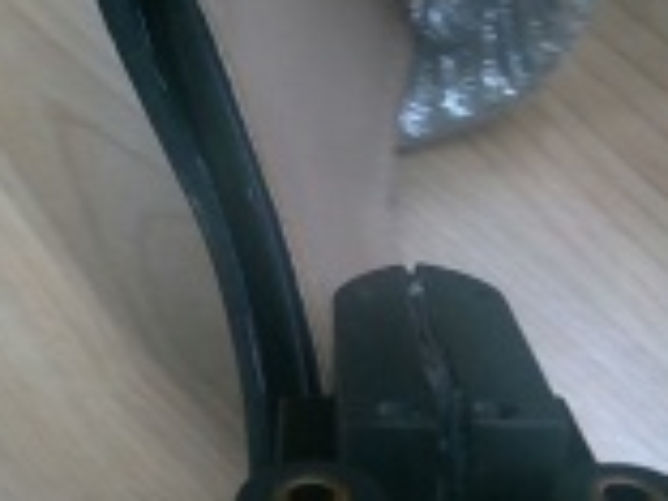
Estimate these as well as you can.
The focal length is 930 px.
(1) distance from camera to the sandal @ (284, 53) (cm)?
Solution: 12.7
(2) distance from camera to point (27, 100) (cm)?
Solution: 18.9
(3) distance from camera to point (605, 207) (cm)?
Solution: 17.9
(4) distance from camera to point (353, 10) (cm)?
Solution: 16.0
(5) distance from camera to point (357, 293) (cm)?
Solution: 11.4
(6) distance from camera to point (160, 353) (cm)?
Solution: 17.1
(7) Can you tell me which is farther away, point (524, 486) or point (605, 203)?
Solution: point (605, 203)
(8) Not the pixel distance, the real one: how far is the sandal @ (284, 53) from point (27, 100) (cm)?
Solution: 8.3
